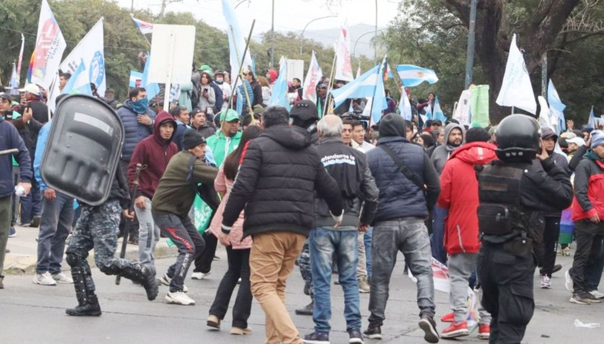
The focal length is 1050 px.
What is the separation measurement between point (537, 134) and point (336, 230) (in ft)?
6.81

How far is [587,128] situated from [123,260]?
38.5 ft

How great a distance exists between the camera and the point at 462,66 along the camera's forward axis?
137ft

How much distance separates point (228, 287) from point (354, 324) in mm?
1114

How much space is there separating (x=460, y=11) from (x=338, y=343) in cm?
1917

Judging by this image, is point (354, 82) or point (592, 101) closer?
point (354, 82)

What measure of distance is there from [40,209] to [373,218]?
8.40 meters

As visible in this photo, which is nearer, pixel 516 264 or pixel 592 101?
pixel 516 264

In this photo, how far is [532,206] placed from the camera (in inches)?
271

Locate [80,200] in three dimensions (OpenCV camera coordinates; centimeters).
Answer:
(-186, 24, 880)

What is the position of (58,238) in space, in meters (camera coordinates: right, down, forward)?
(-2.55, 0.70, 10.98)

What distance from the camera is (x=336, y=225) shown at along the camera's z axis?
27.1 feet

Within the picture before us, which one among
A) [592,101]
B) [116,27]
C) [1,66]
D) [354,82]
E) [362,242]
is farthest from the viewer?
[116,27]

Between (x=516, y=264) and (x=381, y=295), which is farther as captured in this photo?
(x=381, y=295)

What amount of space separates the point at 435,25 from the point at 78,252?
117ft

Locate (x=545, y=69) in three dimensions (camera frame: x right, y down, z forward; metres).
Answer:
(7.26, -3.06, 31.33)

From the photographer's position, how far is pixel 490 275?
6.84m

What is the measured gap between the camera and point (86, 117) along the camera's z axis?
8.79 metres

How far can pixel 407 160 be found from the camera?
8687 mm

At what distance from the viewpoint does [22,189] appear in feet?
32.5

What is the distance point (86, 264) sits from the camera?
9043 millimetres

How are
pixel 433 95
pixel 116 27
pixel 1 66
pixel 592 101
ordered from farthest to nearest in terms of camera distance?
pixel 116 27, pixel 1 66, pixel 592 101, pixel 433 95

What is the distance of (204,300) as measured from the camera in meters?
10.4
